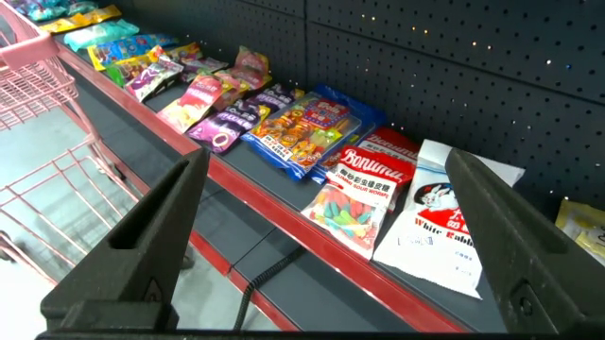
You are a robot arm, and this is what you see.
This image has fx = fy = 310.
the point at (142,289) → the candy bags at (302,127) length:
53.7 centimeters.
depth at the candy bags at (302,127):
59.9 centimeters.
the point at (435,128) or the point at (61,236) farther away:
The point at (61,236).
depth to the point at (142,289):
7.5 centimeters.
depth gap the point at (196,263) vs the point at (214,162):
41.0 centimeters.
